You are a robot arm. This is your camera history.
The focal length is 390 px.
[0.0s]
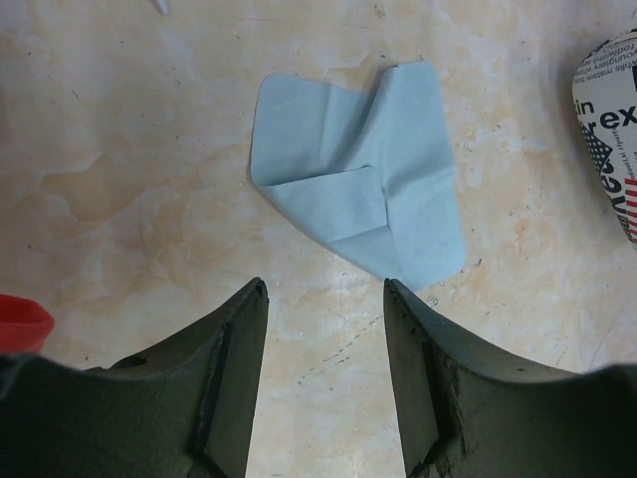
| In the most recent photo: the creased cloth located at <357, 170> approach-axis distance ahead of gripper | 90 mm. |
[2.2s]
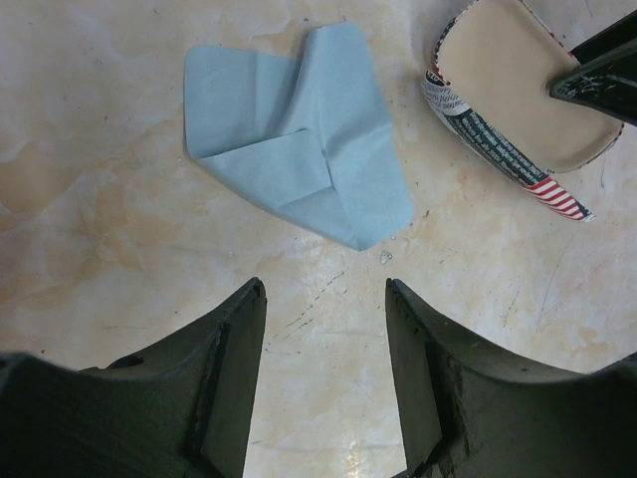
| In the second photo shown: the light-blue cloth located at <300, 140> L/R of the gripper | Left. |
